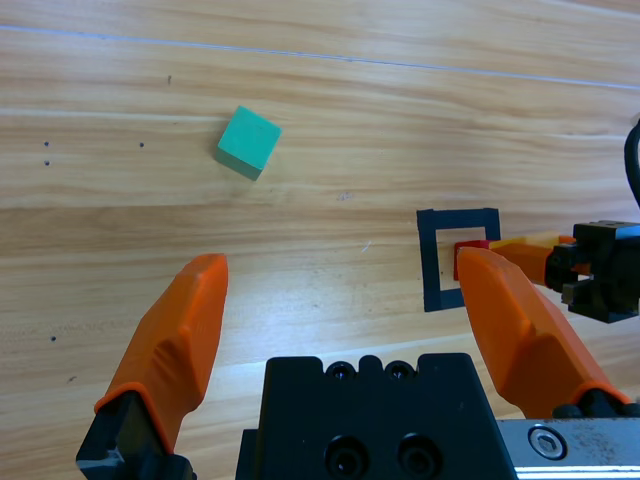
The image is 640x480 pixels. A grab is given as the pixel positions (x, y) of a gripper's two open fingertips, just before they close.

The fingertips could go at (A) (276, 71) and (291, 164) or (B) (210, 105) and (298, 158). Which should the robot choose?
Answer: B

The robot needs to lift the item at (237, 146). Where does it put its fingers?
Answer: [[213, 131], [277, 166]]

